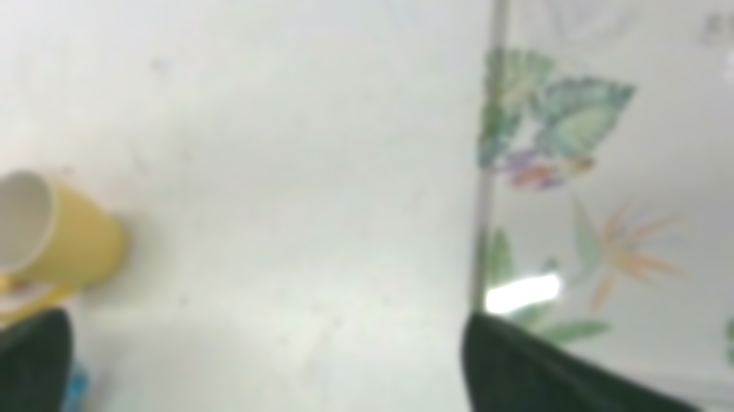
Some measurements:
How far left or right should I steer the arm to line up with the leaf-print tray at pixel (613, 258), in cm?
21.2 centimeters to the right.
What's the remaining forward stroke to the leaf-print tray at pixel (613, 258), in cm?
Roughly 17.1 centimeters.
